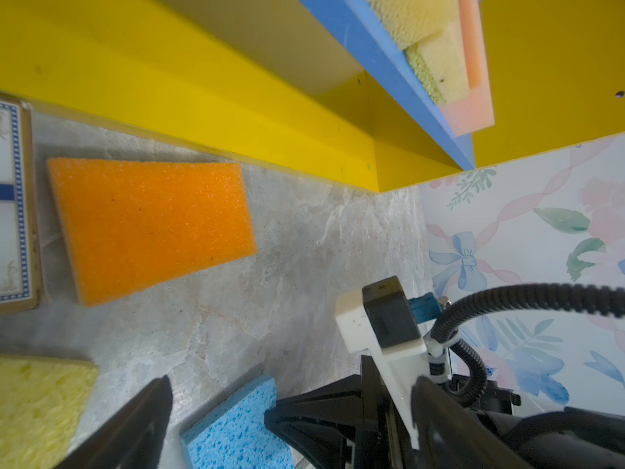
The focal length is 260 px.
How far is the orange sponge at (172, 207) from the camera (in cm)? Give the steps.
Physical size ~ 11.4 cm
Opposite edges: (64, 234), (244, 190)
Apparent size = sqrt((244 - 64)**2 + (234 - 190)**2) = 185 px
Distance = focal length * physical size / apparent size = 260 * 11.4 / 185 = 16.0 cm
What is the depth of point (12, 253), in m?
0.11
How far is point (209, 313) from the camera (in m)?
0.20
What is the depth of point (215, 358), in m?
0.20
